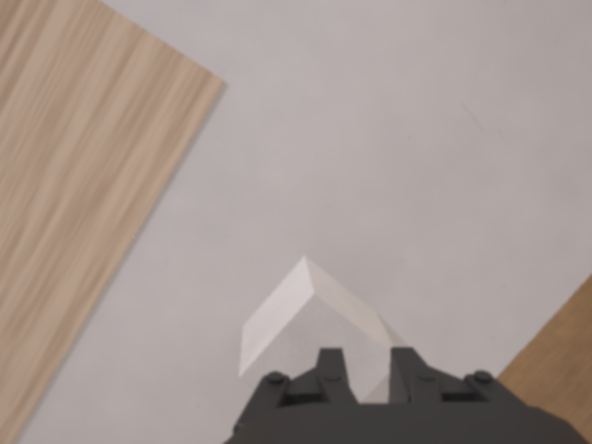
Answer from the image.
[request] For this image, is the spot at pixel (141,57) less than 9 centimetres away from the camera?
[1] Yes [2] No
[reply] 2
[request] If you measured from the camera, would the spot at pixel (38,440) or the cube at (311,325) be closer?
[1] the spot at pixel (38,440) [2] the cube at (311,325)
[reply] 2
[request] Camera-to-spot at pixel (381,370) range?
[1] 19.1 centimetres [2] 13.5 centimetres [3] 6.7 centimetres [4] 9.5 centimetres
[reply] 1
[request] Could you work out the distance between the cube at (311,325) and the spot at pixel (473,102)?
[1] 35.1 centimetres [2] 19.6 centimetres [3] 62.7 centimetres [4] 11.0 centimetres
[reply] 4
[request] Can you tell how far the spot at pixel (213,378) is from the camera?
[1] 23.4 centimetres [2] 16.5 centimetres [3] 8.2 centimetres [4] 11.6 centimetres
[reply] 1
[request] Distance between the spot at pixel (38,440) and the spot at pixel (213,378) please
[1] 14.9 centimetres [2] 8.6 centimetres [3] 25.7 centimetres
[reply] 2
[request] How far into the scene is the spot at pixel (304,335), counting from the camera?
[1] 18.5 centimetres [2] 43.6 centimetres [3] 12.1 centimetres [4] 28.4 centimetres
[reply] 1
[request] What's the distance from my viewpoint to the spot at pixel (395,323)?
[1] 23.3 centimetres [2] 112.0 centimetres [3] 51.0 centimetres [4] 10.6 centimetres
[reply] 1
